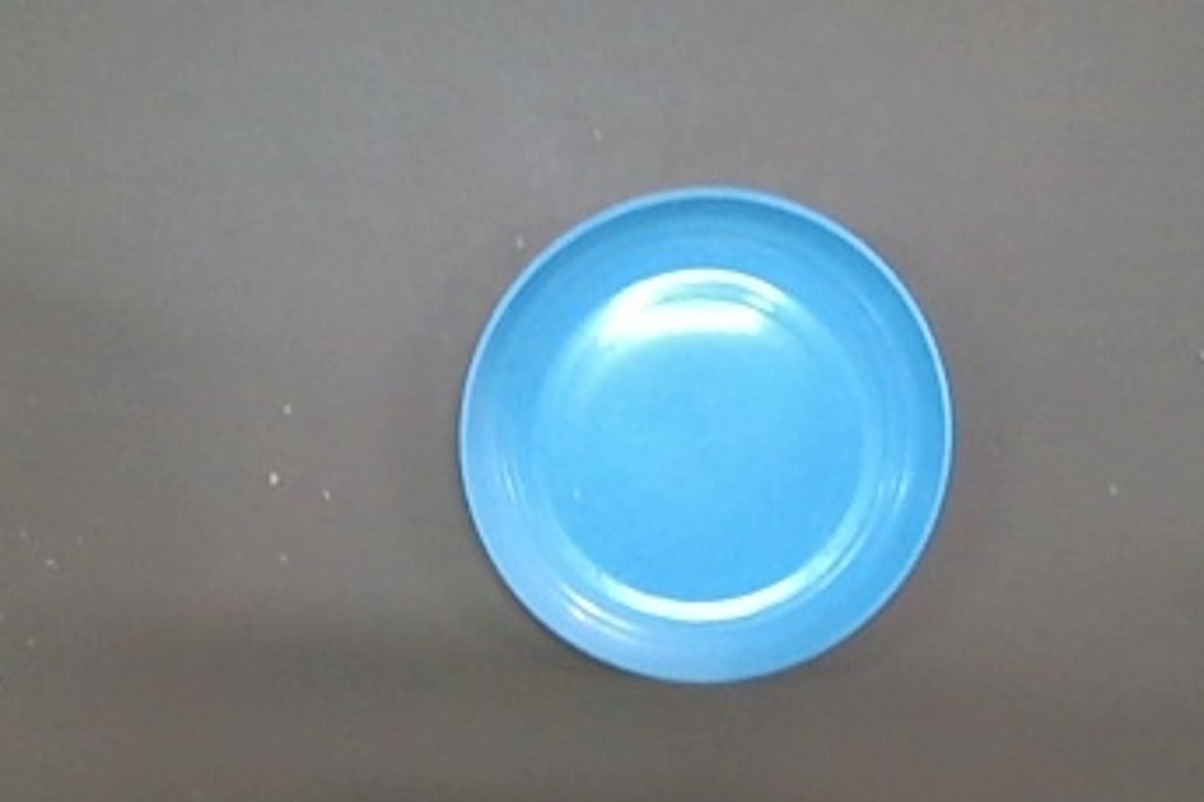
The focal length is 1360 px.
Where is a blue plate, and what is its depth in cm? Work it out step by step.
Location: (705, 418)
Edges: (707, 190), (707, 681)
Size in pixels = 681 - 190 = 491 px
Physical size ≈ 20.1 cm
Depth = focal length * physical size / size in pixels = 1360 * 20.1 / 491 = 55.7 cm
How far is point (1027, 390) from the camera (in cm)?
57.3
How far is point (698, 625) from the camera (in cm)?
57.7
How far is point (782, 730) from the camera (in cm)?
59.5
